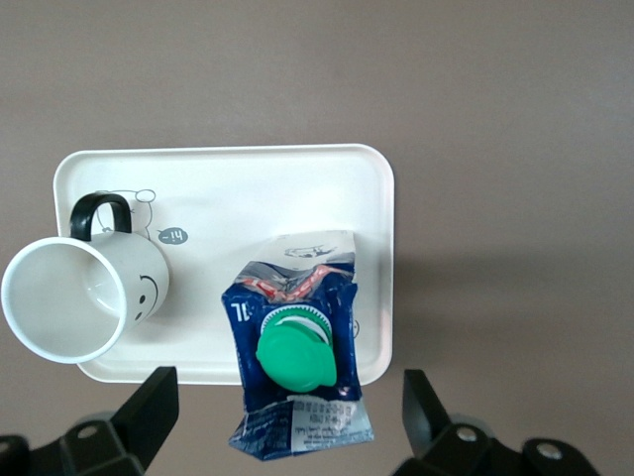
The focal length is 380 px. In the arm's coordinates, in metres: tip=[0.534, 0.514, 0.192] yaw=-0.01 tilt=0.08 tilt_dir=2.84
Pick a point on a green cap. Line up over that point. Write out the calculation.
Green cap: at (295, 356)
Spot straight below the gripper: (297, 368)
Offset right in the image ≈ 0.000 m
Offset up in the image ≈ 0.006 m
Image right, in the arm's axes = (cos(yaw), sin(yaw)) = (cos(-0.01), sin(-0.01)) = (1.000, -0.010)
Image up, in the arm's axes = (-sin(yaw), cos(yaw)) = (0.010, 1.000)
Move = offset right × image right + offset up × image up = 0.000 × (1.000, -0.010) + 0.006 × (0.010, 1.000) = (0.000, 0.006) m
Target = tip + move = (0.534, 0.514) + (0.000, 0.006) = (0.534, 0.520) m
Length of the move = √(0.000² + 0.006²) = 0.006 m
Already lined up (within 0.02 m)? 0.006 < 0.02, so yes
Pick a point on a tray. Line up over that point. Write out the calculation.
Tray: at (208, 203)
Spot straight below the gripper: (297, 368)
Offset right in the image ≈ -0.102 m
Offset up in the image ≈ 0.076 m
Image right, in the arm's axes = (cos(yaw), sin(yaw)) = (cos(-0.01), sin(-0.01)) = (1.000, -0.010)
Image up, in the arm's axes = (-sin(yaw), cos(yaw)) = (0.010, 1.000)
Move = offset right × image right + offset up × image up = -0.102 × (1.000, -0.010) + 0.076 × (0.010, 1.000) = (-0.101, 0.077) m
Target = tip + move = (0.534, 0.514) + (-0.101, 0.077) = (0.433, 0.591) m
Length of the move = √((-0.101)² + 0.077²) = 0.127 m
Already lined up (within 0.02 m)? 0.127 ≥ 0.02, so no
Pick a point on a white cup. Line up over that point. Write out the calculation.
White cup: at (77, 290)
Spot straight below the gripper: (297, 368)
Offset right in the image ≈ -0.213 m
Offset up in the image ≈ 0.002 m
Image right, in the arm's axes = (cos(yaw), sin(yaw)) = (cos(-0.01), sin(-0.01)) = (1.000, -0.010)
Image up, in the arm's axes = (-sin(yaw), cos(yaw)) = (0.010, 1.000)
Move = offset right × image right + offset up × image up = -0.213 × (1.000, -0.010) + 0.002 × (0.010, 1.000) = (-0.213, 0.004) m
Target = tip + move = (0.534, 0.514) + (-0.213, 0.004) = (0.321, 0.518) m
Length of the move = √((-0.213)² + 0.004²) = 0.213 m
Already lined up (within 0.02 m)? 0.213 ≥ 0.02, so no
